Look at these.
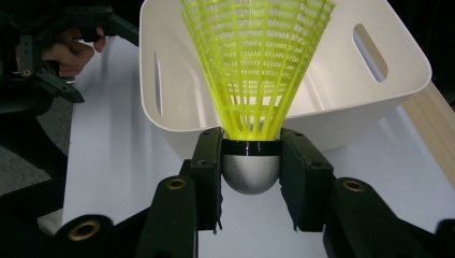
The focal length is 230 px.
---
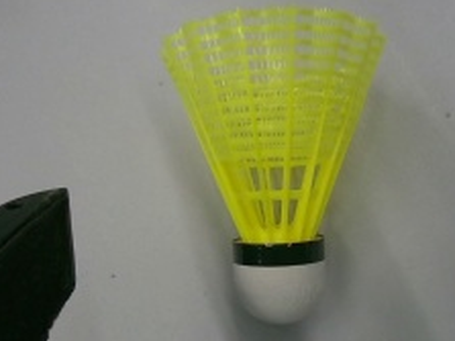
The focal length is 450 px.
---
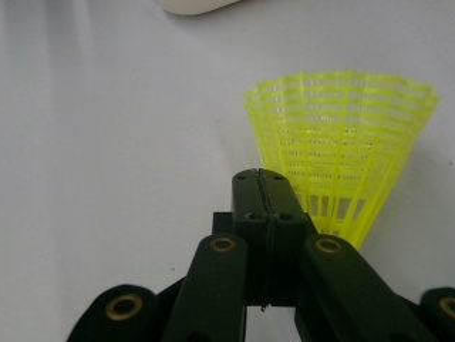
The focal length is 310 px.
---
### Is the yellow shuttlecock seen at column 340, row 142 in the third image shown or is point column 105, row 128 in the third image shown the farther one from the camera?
point column 105, row 128 in the third image shown

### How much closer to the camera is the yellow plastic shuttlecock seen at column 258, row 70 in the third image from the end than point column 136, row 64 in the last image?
0.096 metres

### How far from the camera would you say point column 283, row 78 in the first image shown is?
approx. 0.087 metres

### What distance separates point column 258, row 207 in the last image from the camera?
approx. 0.080 metres

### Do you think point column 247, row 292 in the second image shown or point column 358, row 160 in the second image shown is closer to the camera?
point column 247, row 292 in the second image shown

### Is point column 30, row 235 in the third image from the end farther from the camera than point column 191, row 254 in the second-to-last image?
yep

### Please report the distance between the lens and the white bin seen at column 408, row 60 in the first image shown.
approx. 0.230 metres

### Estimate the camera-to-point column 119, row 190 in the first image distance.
approx. 0.310 metres

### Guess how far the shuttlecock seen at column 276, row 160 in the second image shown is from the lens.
approx. 0.124 metres

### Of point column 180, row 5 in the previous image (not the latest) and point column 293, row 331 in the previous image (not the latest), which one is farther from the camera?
point column 180, row 5 in the previous image (not the latest)

